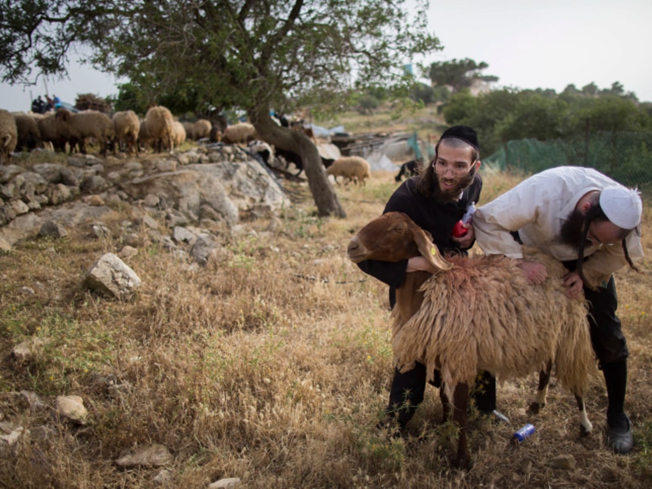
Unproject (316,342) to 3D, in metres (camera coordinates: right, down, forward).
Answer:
(-0.09, 0.96, 4.01)

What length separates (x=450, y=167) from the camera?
244 centimetres

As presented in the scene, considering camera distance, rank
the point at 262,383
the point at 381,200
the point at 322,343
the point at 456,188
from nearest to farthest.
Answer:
the point at 456,188 → the point at 262,383 → the point at 322,343 → the point at 381,200

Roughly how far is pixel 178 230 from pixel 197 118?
2144 centimetres

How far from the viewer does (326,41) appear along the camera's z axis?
329 inches

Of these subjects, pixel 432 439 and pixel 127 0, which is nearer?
pixel 432 439

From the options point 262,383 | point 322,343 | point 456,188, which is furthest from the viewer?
point 322,343

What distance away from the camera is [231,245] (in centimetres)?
665

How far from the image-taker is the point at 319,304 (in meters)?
4.90

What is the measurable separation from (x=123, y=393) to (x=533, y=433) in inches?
123

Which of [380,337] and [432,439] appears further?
[380,337]

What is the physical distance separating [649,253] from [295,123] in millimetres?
13742

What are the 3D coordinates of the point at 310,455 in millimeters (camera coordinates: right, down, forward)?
(-99, 1384, 2699)

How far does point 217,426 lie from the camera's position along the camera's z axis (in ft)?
9.78

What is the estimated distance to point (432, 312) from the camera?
8.31 feet

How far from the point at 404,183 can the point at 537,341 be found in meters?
1.33

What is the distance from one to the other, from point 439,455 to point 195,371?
198 cm

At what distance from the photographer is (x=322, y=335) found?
4106mm

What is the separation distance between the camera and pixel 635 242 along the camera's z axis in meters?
2.32

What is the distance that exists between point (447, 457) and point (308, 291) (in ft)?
8.86

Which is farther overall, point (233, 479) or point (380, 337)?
point (380, 337)

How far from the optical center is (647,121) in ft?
51.2

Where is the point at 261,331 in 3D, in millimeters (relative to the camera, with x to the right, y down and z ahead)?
(-671, 913, 4312)
